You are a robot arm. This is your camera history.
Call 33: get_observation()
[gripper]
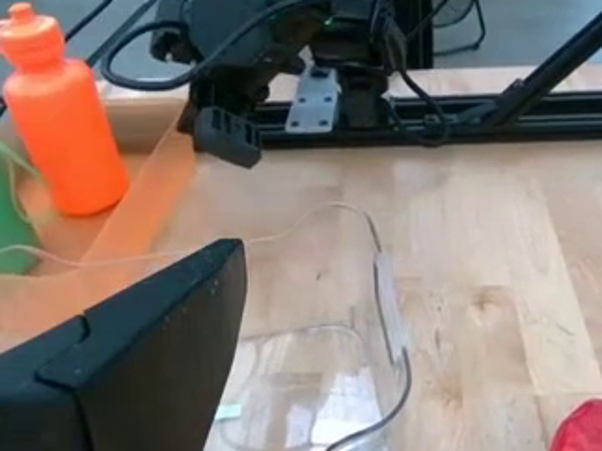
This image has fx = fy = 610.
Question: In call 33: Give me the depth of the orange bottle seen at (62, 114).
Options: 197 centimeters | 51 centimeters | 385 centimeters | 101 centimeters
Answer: 51 centimeters

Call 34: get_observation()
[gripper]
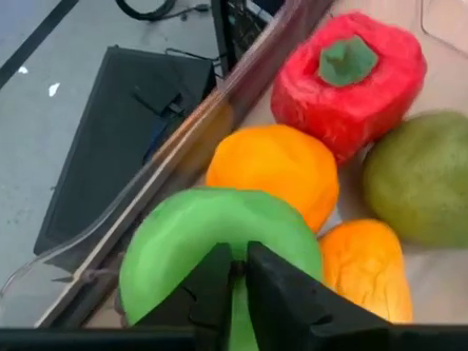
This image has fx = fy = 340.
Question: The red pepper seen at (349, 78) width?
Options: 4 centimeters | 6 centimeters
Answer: 6 centimeters

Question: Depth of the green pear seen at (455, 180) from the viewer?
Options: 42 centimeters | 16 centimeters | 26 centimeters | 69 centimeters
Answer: 16 centimeters

